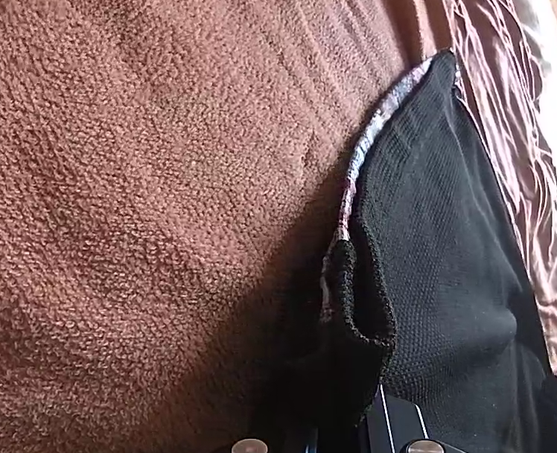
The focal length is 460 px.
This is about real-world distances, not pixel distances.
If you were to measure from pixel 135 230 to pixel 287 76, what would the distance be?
89 millimetres

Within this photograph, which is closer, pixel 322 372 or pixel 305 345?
pixel 322 372

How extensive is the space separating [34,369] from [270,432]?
47 mm

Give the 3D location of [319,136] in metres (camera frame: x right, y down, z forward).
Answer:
(0.014, -0.032, 0.162)

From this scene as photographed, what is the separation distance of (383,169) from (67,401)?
0.14 meters

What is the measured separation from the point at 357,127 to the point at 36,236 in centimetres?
15.0

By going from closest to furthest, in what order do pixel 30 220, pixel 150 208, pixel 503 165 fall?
pixel 30 220 < pixel 150 208 < pixel 503 165

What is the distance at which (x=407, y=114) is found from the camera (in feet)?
0.72

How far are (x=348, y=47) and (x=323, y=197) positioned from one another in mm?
91

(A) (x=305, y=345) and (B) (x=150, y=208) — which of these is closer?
(B) (x=150, y=208)

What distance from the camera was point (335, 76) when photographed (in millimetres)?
188

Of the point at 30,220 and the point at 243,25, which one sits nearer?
the point at 30,220

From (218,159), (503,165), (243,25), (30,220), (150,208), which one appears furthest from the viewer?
(503,165)

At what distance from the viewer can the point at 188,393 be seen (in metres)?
0.09

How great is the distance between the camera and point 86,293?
0.252ft

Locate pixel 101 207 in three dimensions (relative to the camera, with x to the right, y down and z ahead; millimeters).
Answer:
(-34, -4, 83)

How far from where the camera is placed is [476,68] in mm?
459

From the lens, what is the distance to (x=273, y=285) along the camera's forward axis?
12.1cm

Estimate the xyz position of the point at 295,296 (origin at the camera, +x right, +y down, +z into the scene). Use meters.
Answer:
(0.005, 0.020, 0.128)

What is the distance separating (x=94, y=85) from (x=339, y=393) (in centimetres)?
8.1

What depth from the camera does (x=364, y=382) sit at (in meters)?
0.09

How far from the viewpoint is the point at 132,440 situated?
0.08m

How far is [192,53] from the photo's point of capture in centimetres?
11.3
